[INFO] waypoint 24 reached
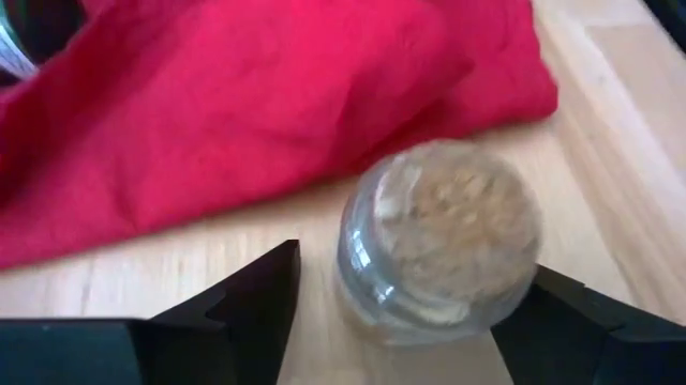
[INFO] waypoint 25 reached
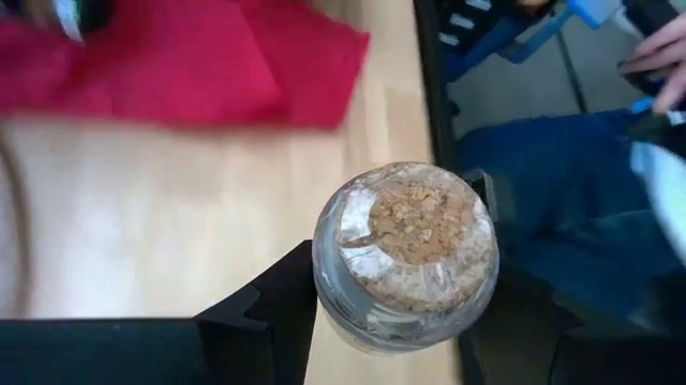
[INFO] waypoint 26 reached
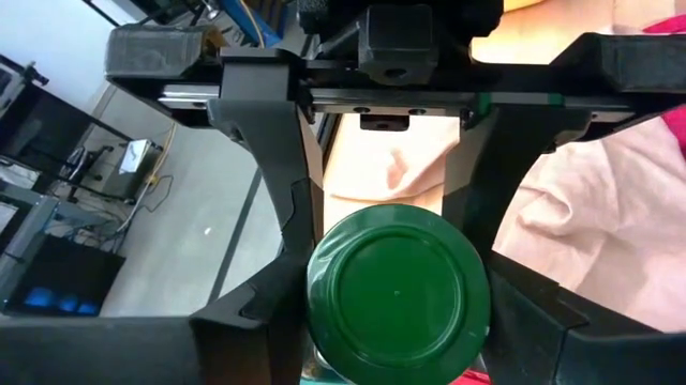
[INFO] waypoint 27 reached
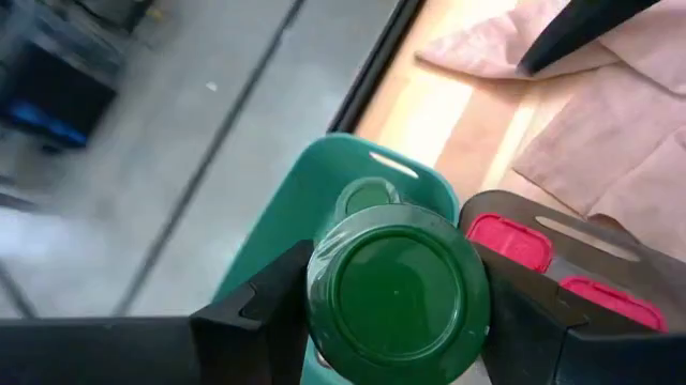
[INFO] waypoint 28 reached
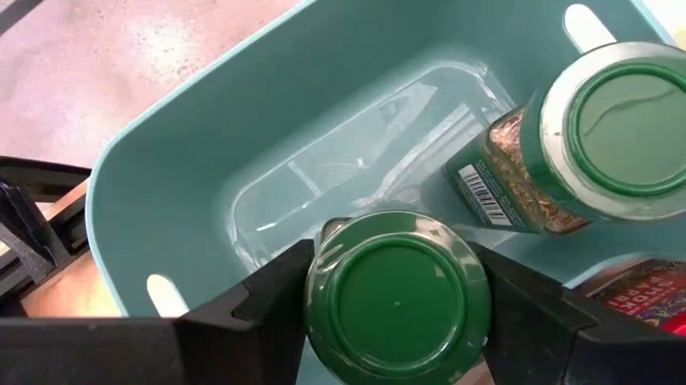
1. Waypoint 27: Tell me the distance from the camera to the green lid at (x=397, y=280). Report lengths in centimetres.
around 7.8 cm
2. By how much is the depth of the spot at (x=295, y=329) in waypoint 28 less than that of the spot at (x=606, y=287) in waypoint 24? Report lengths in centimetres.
3.2 cm
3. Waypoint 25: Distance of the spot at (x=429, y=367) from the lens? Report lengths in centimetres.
around 25.6 cm
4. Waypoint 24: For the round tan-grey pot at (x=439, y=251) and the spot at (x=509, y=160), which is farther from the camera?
the spot at (x=509, y=160)
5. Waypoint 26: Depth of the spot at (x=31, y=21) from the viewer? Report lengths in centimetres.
around 349.2 cm
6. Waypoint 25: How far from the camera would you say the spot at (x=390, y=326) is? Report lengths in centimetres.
around 6.7 cm
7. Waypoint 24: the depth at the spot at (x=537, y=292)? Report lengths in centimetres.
around 7.3 cm
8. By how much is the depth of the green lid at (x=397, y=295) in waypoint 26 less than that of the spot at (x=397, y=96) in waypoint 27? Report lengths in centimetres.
29.8 cm
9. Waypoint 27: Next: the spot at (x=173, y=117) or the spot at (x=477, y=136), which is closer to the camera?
the spot at (x=477, y=136)
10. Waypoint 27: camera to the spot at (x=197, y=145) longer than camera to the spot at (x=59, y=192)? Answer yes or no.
no
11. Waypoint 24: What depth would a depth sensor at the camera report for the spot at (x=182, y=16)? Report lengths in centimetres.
around 11.9 cm
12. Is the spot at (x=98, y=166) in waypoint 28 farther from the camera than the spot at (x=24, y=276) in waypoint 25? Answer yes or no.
no
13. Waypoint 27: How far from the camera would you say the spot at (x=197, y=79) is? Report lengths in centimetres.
around 212.8 cm
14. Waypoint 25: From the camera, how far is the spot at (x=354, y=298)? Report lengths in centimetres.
around 6.8 cm
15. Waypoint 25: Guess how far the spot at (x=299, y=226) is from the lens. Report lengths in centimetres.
around 26.0 cm
